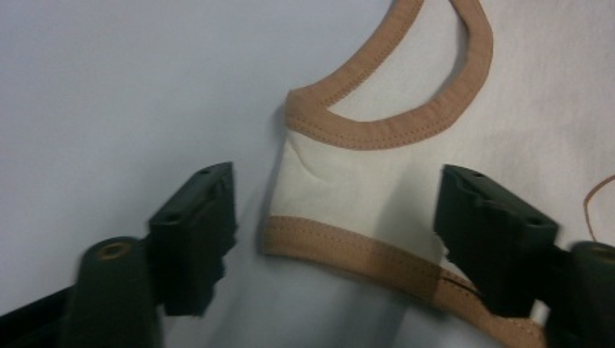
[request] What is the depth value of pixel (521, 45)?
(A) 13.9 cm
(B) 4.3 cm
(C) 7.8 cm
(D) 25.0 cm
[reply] (A)
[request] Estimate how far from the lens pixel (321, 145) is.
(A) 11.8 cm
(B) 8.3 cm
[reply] (A)
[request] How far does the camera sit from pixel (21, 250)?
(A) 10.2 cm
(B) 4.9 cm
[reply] (A)
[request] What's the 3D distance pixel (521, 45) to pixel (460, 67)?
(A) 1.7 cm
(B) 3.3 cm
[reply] (B)
